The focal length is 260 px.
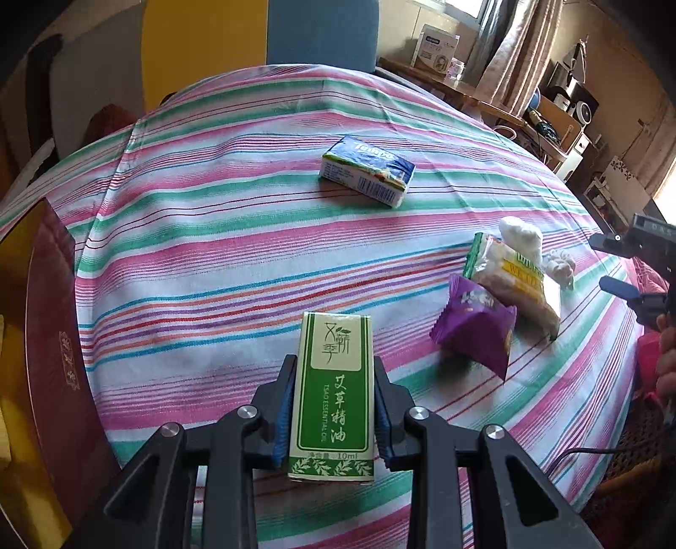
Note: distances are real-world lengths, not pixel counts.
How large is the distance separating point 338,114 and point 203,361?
0.308 meters

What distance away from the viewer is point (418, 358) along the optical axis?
0.138 m

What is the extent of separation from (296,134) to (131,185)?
7.07 inches

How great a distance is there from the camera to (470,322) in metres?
0.124

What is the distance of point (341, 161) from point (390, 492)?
0.223m

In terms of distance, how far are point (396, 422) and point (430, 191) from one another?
0.753 feet

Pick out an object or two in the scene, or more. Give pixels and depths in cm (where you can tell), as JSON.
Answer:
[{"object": "rolled white strap", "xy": [560, 266]}, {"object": "blue Tempo tissue pack", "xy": [366, 171], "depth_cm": 18.7}, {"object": "green-edged snack bag", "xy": [513, 283], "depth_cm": 15.7}, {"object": "striped tablecloth", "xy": [211, 262], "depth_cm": 14.7}, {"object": "purple snack packet", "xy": [473, 325], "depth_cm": 12.5}]

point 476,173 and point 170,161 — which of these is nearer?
point 170,161

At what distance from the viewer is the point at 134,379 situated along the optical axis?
0.335 feet

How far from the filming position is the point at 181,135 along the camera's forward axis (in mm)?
222

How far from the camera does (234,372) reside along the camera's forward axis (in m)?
0.117

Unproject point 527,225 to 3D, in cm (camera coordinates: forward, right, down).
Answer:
(17.7, 17.3, -6.1)

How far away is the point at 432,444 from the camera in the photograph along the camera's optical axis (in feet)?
0.202

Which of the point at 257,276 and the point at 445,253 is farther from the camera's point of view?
the point at 445,253

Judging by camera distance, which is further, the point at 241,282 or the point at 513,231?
the point at 513,231

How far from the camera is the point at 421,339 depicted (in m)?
0.145

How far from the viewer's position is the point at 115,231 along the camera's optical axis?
15.0cm

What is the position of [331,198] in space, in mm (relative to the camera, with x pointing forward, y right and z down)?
(198, -1, -77)
